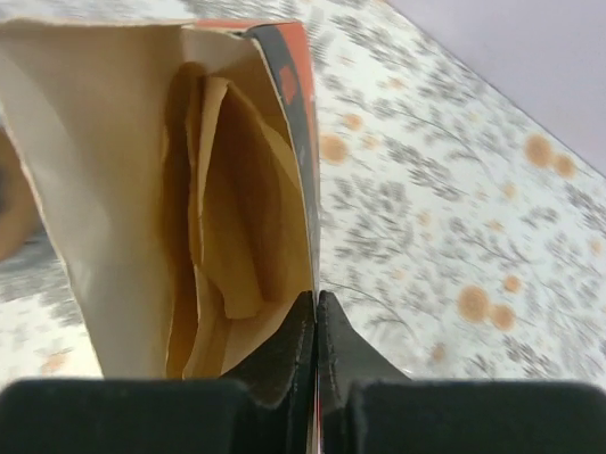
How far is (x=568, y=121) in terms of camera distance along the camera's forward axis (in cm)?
50.1

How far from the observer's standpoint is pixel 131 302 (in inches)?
5.37

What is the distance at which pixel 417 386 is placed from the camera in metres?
0.033

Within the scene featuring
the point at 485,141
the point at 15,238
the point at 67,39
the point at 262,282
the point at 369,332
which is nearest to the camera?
the point at 67,39

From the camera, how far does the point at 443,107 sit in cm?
49.3

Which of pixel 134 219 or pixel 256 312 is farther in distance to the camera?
pixel 256 312

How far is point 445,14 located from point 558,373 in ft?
1.366

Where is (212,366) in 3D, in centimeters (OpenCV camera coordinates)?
(-3.3, 5.2, 16.4)

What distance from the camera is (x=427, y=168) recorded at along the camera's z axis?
47.8 centimetres

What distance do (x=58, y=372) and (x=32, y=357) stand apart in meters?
0.024

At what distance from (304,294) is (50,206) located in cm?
7.2

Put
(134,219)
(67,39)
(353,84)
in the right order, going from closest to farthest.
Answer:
(67,39), (134,219), (353,84)

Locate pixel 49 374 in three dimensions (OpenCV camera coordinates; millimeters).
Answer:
(-208, 122, 366)

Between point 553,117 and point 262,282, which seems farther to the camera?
point 553,117

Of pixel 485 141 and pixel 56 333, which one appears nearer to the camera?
pixel 56 333

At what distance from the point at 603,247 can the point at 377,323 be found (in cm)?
31.3

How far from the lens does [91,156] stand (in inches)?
4.66

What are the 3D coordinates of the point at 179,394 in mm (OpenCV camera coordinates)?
(-9, 13, 33)

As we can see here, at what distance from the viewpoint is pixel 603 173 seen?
54.1 cm

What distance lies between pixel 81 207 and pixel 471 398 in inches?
4.45

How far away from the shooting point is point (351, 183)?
45.4cm

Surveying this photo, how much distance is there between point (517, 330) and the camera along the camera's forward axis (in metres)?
0.483

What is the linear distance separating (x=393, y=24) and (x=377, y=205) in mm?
202
